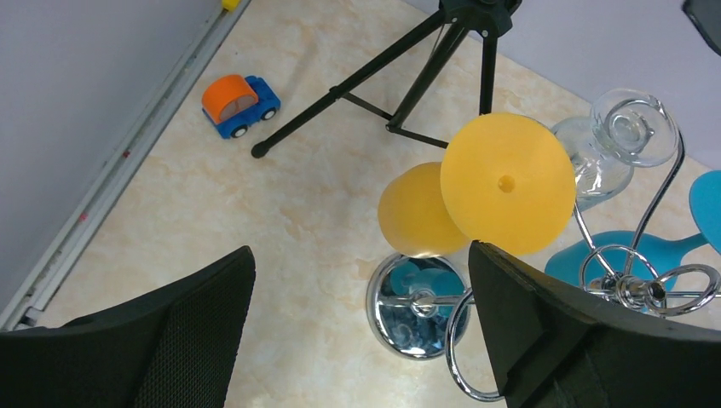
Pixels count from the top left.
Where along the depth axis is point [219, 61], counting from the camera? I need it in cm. around 53.5 centimeters
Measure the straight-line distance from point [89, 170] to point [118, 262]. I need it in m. around 0.124 meters
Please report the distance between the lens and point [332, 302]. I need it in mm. around 482 millimeters
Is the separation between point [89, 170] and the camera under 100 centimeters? yes
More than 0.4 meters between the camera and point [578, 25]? yes
